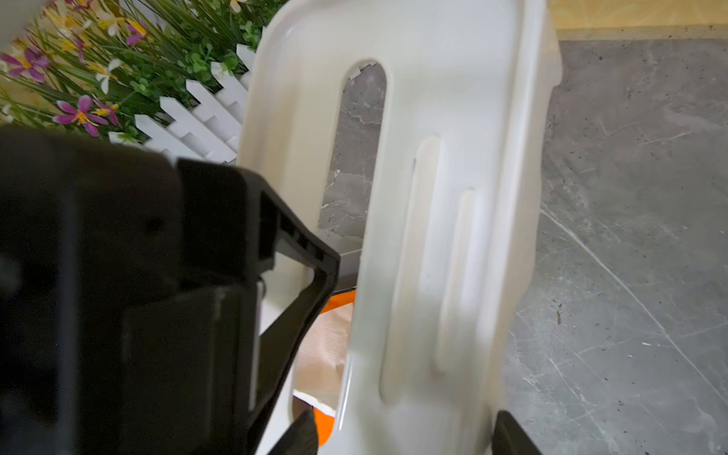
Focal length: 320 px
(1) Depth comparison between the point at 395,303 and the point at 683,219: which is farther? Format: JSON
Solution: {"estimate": "point at 683,219"}
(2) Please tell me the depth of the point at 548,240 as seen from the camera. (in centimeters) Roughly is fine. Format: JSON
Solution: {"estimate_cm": 32}
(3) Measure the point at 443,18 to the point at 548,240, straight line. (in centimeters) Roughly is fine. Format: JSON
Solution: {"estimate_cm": 27}
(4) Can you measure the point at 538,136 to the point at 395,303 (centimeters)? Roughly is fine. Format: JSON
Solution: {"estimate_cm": 7}
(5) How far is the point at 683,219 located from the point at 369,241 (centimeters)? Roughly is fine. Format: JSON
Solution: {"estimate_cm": 34}
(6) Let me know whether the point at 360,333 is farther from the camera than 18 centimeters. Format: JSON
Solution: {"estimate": false}
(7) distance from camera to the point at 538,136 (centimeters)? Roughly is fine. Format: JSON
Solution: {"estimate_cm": 10}
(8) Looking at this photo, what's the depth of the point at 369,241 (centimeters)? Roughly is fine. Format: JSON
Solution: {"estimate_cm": 13}
